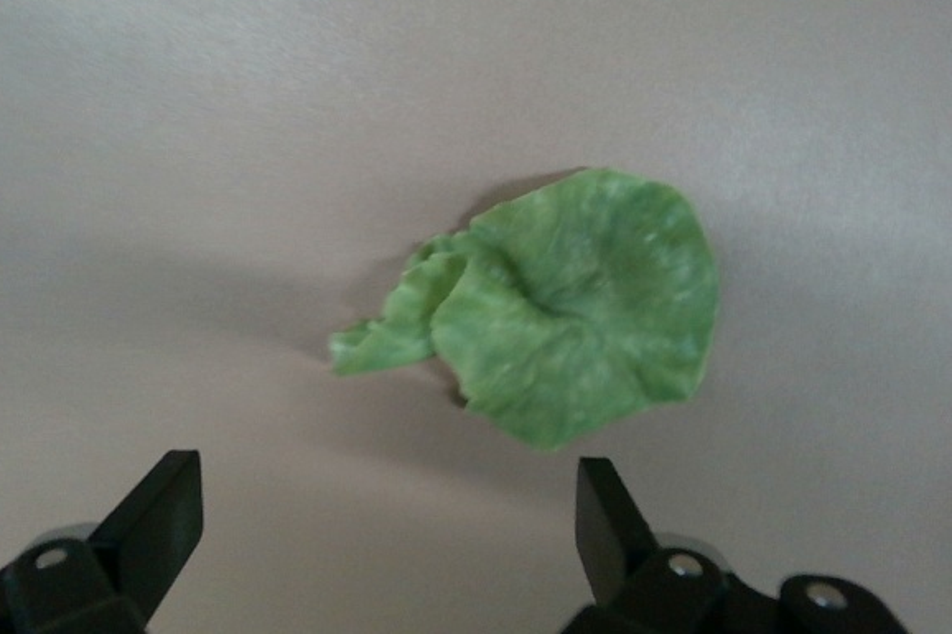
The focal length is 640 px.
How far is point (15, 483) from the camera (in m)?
0.262
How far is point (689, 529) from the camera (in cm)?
27.1
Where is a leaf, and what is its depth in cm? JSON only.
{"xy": [557, 307], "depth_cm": 24.7}
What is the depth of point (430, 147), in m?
0.239
